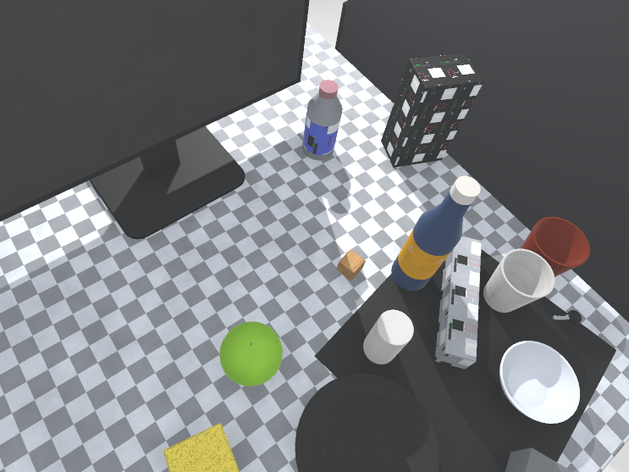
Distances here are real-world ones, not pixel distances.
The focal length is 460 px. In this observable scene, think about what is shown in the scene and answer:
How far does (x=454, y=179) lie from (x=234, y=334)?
0.499 meters

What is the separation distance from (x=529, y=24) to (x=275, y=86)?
0.490m

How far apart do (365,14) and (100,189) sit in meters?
0.821

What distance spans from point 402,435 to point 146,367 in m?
0.351

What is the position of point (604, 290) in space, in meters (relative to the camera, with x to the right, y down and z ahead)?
(0.626, 0.117, 1.004)

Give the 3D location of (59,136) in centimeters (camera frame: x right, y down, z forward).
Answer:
(-32.1, -12.5, 57.1)

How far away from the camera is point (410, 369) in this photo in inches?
25.77

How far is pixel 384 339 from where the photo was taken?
58.1 centimetres

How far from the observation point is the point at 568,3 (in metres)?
0.783

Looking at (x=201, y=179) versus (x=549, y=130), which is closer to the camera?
(x=201, y=179)

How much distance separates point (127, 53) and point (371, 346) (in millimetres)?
483

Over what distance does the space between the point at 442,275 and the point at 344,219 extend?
182 millimetres

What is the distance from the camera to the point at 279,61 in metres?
0.736

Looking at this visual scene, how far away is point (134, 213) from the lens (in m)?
0.720

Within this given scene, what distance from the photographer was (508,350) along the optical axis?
64.8cm

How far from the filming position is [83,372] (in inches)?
23.66

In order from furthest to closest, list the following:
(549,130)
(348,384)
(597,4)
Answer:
(549,130) > (597,4) > (348,384)

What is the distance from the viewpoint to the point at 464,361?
2.097 ft

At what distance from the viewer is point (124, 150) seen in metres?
0.658

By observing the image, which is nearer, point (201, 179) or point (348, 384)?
point (348, 384)

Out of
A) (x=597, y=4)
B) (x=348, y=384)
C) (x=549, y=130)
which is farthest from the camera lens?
(x=549, y=130)

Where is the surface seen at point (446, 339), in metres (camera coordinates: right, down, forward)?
(0.182, 0.143, 0.640)

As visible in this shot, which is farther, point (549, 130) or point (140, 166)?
point (549, 130)
